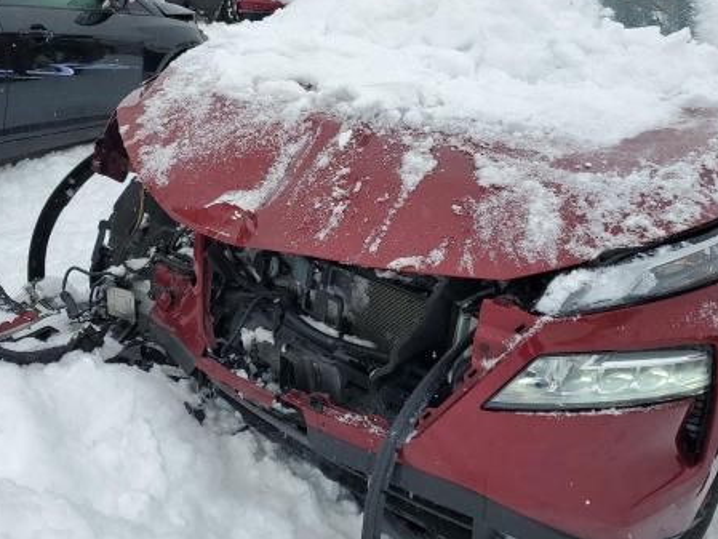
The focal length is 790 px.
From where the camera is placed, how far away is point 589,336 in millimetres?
1734

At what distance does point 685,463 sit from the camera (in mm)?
1809

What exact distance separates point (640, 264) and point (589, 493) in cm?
51

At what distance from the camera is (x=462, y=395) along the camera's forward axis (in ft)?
5.93

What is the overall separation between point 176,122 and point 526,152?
3.45ft

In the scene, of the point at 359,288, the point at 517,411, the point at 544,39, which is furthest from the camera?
the point at 544,39

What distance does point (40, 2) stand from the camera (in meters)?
4.52

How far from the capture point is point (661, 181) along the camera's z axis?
6.19 ft

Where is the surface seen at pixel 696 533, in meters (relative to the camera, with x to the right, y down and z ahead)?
(0.94, 0.73, 2.29)

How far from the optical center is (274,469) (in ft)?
8.22

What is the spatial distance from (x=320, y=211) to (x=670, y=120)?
1.05m

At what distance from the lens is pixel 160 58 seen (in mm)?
5205

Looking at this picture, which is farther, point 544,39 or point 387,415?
point 544,39

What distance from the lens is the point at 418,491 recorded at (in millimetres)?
1879

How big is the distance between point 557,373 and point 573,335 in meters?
0.09

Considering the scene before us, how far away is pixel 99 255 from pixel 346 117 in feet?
4.01

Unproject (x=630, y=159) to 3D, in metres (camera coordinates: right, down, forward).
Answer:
(0.67, -0.27, 1.99)

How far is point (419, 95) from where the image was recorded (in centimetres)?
229

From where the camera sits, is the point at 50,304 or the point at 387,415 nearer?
the point at 387,415

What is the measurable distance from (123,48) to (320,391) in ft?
11.7

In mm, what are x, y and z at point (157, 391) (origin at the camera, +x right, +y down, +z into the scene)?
(-639, 384, 2506)

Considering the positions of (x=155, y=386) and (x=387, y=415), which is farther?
(x=155, y=386)

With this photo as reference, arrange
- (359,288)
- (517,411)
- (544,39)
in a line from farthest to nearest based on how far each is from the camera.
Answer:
(544,39) → (359,288) → (517,411)
